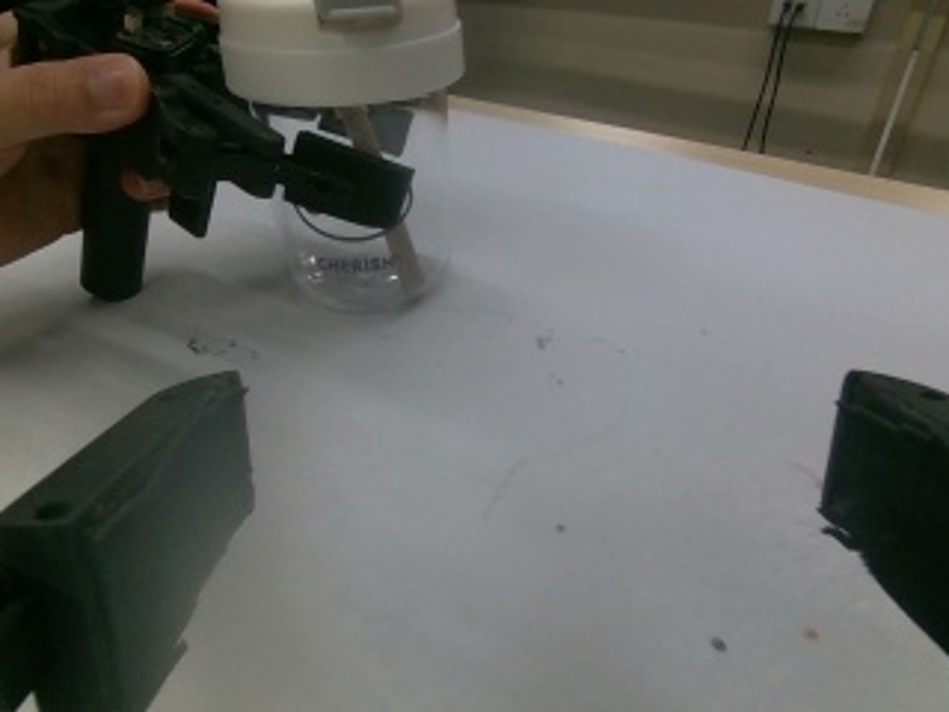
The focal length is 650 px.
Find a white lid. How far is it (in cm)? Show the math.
Location: (315, 51)
Endpoints: (223, 53), (461, 53)
Size in the image = 461 - 223 = 238 px
Real size ≈ 7.6 cm
Distance = focal length · real size / size in the image = 650 · 7.6 / 238 = 20.8 cm
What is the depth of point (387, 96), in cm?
20.3
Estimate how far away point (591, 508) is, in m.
0.18
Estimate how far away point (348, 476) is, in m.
0.19
